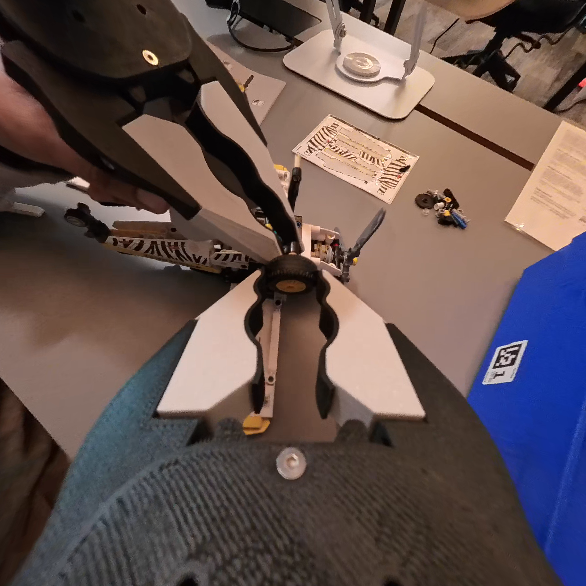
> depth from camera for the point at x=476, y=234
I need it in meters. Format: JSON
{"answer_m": 0.296}
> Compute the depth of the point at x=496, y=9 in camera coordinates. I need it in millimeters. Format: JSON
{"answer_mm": 238}
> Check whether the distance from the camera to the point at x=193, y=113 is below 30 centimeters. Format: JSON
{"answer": true}
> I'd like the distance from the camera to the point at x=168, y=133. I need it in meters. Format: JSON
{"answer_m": 0.109}
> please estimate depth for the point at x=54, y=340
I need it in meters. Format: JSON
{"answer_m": 0.207}
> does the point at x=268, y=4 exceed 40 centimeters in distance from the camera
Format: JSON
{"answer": true}
